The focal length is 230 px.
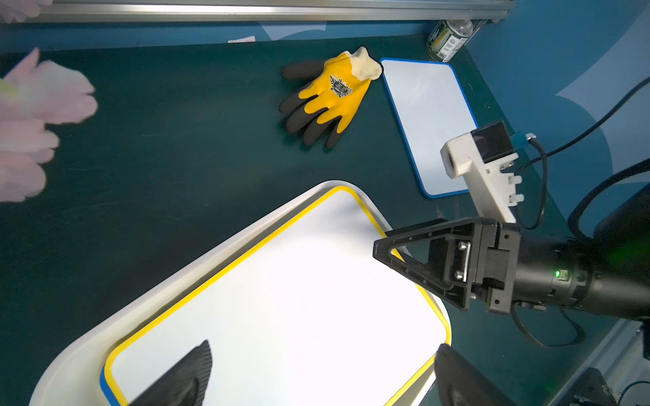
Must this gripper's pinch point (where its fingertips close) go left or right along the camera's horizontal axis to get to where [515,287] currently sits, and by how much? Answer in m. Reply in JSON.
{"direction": "right", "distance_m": 0.150}

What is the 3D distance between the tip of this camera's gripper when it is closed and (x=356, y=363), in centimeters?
18.5

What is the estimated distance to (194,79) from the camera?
340 mm

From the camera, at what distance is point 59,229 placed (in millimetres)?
249

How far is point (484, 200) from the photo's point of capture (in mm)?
197

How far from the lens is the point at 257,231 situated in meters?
0.253

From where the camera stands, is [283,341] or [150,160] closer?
[283,341]

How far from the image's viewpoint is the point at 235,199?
0.310 meters

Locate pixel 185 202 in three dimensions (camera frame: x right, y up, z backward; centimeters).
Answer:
(-17.6, 1.3, -29.2)

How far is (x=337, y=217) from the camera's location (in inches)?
10.53

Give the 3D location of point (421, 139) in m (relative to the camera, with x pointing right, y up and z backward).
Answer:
(0.194, 0.134, -0.441)

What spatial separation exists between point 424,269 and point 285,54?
0.401 m

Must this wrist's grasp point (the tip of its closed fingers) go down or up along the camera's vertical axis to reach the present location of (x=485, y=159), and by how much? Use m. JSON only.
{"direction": "up", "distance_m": 0.092}

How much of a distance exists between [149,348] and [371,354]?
223 millimetres

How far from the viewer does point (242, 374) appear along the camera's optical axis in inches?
8.82

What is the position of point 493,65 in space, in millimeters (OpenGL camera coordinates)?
(434, 350, -575)

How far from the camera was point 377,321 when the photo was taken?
0.843 feet

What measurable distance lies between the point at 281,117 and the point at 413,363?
363 mm

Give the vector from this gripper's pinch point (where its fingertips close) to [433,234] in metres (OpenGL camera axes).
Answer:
(0.095, 0.033, -0.098)

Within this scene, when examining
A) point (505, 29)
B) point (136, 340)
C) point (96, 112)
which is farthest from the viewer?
point (505, 29)

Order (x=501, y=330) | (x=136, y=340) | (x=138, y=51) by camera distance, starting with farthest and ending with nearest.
(x=501, y=330) > (x=138, y=51) > (x=136, y=340)

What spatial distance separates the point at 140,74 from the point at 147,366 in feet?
1.141

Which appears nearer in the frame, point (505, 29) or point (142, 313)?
point (142, 313)

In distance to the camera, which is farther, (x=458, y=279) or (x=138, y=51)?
(x=138, y=51)

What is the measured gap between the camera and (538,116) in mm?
523

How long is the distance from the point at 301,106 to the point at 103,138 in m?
0.258

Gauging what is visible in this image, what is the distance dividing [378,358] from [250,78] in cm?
41.4
